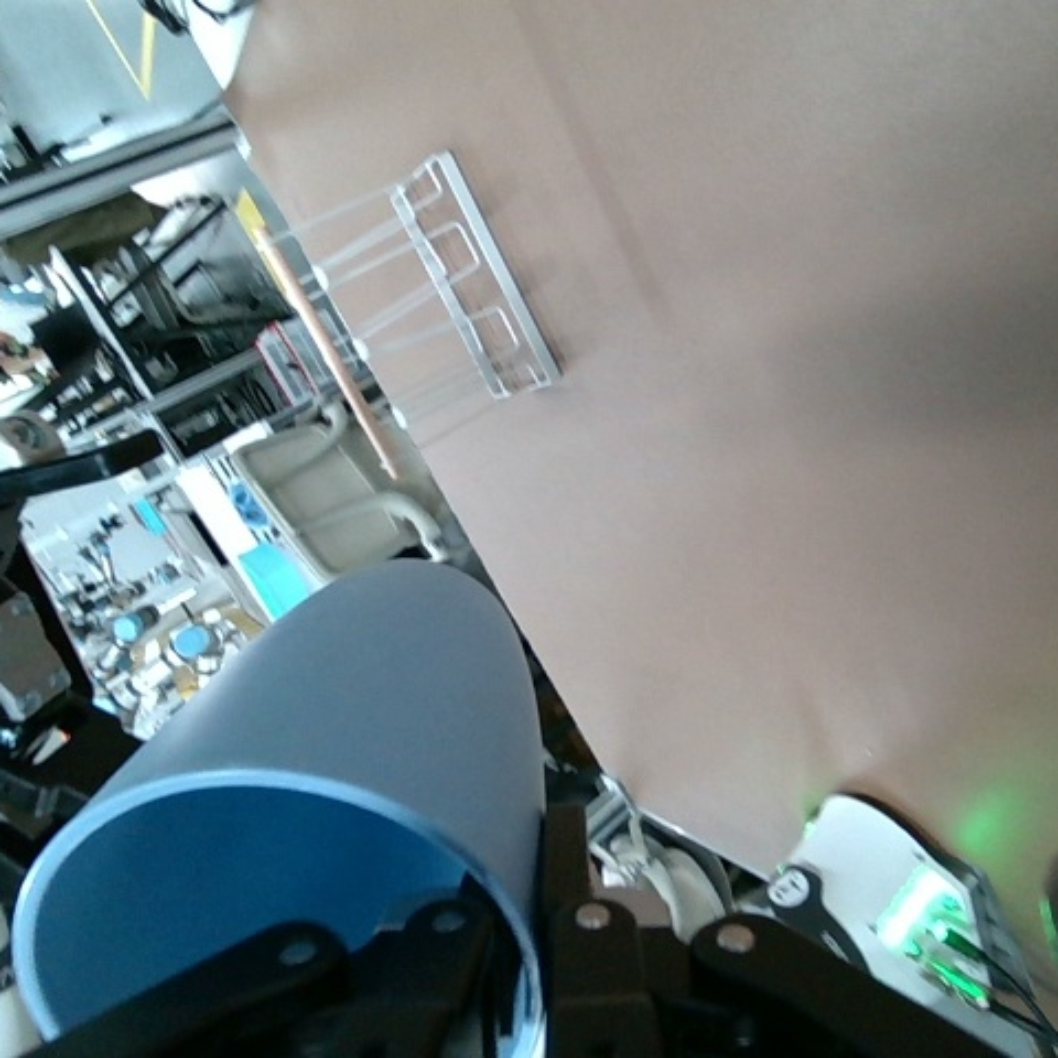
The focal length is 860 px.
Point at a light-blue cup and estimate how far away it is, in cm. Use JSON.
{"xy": [353, 770], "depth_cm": 12.1}
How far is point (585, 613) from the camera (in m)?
1.072
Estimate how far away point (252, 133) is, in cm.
107.0
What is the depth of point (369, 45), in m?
0.766
